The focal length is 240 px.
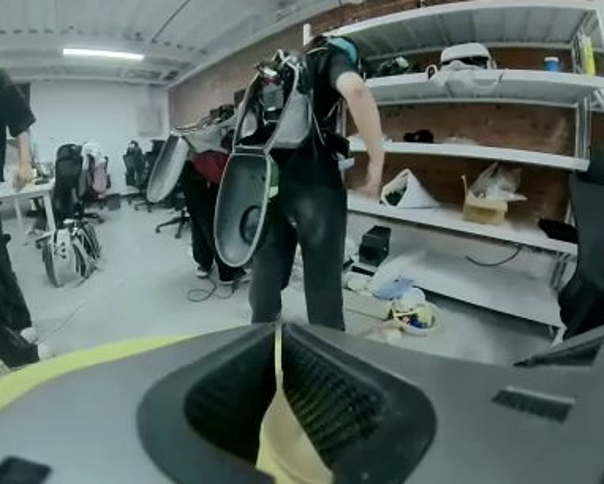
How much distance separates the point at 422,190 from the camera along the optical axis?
1.570m

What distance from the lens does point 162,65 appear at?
11.683 feet

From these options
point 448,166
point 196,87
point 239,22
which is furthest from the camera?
point 196,87

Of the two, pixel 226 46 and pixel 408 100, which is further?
pixel 226 46

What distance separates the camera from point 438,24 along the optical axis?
113.2cm

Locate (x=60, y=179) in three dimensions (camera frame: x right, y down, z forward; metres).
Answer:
(-2.543, -0.578, 1.756)

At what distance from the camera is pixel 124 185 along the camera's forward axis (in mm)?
4429

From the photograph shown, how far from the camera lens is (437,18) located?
3.458ft

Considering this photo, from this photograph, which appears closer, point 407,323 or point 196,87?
point 407,323

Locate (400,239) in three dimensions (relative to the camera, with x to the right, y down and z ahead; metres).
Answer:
(0.930, -0.009, 2.208)

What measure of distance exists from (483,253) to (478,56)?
1.468 metres

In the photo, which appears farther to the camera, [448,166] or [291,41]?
[291,41]

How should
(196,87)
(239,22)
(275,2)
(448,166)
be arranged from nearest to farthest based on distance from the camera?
(448,166)
(275,2)
(239,22)
(196,87)

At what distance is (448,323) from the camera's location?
55.25 inches

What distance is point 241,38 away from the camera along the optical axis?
112.81 inches

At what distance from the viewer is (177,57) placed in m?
3.291

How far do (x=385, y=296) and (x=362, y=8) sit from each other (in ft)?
9.041

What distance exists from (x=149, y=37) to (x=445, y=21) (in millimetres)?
4289

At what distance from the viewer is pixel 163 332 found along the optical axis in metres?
1.254

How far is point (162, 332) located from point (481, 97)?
8.970 feet

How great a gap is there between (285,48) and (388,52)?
58.10 inches

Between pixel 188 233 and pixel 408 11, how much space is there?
122.70 inches

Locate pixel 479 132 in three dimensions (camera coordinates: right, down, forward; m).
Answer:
(1.457, -0.827, 1.588)
